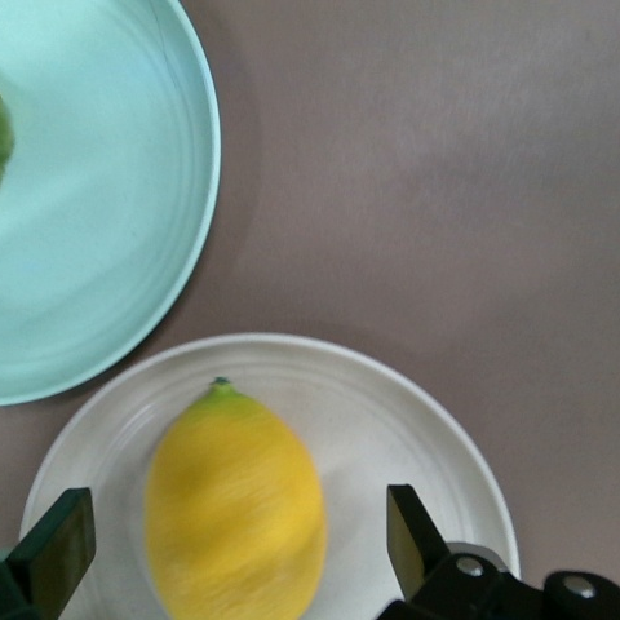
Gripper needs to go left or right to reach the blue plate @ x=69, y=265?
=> Left.
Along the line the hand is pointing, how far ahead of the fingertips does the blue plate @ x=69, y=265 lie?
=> 57 millimetres.
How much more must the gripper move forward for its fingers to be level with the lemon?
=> 7 millimetres.
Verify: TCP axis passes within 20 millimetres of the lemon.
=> Yes.
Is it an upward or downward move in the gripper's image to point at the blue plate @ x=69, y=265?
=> Up.
